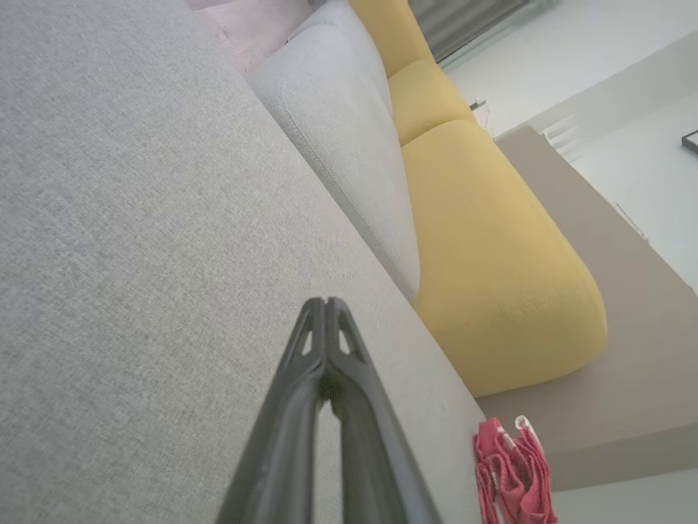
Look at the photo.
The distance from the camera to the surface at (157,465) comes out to 145 millimetres.
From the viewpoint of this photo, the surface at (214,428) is 174 millimetres away.
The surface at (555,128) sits 1851 millimetres from the camera.
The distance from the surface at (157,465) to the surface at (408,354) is 325 millimetres.
